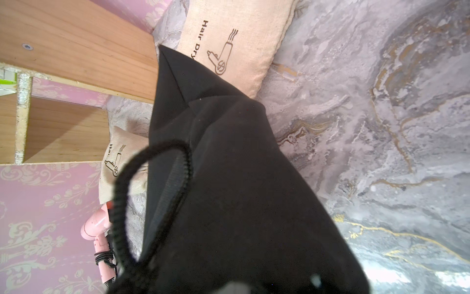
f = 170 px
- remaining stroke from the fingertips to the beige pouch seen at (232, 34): 10.2 in
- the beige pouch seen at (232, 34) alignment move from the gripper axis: 0.3 in to the left, 4.7 in up
